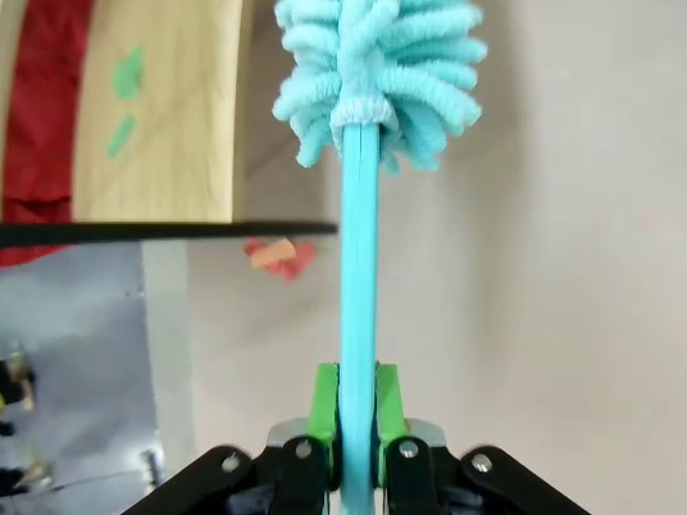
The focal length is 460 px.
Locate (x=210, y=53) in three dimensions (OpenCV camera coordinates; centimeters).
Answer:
(-9.8, -15.0, 31.0)

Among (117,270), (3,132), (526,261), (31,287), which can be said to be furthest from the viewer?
(31,287)

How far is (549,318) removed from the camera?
14.67 inches

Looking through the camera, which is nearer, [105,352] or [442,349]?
[442,349]

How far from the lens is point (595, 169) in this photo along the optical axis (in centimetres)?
34.9

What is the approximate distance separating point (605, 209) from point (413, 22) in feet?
1.016

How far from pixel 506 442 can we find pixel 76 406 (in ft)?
8.282

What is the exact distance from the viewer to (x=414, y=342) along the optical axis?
16.80 inches

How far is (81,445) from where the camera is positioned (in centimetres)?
220.9

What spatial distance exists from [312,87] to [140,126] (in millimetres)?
283

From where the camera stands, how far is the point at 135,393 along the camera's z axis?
1.994 metres

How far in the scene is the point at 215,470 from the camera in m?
0.096

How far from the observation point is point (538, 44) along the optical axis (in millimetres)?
359

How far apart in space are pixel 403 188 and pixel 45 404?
289.0 cm

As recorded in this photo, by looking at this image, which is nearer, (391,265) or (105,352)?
(391,265)

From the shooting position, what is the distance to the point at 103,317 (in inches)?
80.02

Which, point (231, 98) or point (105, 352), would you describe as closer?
point (231, 98)

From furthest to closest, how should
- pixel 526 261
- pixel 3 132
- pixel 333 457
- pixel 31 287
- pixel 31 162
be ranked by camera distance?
pixel 31 287, pixel 31 162, pixel 526 261, pixel 3 132, pixel 333 457

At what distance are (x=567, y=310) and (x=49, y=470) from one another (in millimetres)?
3319

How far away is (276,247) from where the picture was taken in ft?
1.582

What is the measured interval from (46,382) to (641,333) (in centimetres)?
293.4

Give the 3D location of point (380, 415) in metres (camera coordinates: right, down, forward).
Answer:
(0.010, 0.043, 0.121)

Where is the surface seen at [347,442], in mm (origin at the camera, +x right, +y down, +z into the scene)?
(1, 50, 119)
